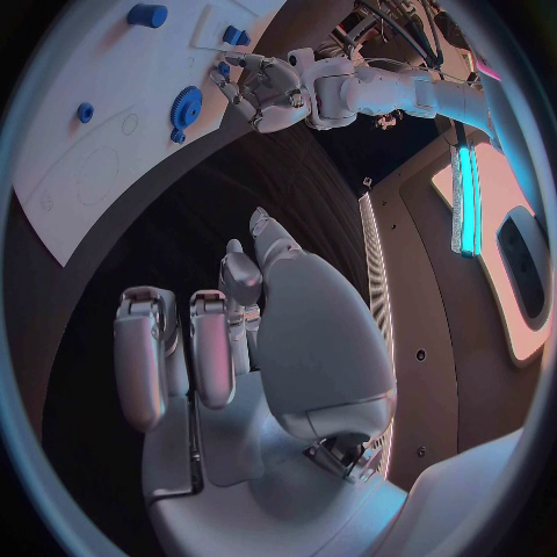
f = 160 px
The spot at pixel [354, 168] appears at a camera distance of 7.8 ft.
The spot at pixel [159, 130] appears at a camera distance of 0.5 ft.
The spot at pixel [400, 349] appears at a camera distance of 4.0 ft.
